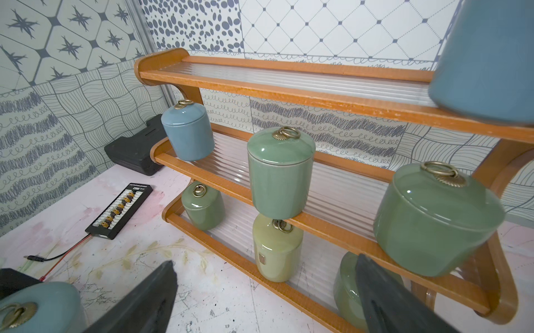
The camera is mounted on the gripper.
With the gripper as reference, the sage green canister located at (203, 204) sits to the left.
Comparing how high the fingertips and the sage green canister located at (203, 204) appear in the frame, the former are lower.
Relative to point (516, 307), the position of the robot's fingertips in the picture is higher.
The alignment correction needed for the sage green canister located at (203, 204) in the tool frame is 117 millimeters left and 133 millimeters down.
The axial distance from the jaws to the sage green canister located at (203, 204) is 217 millimeters.
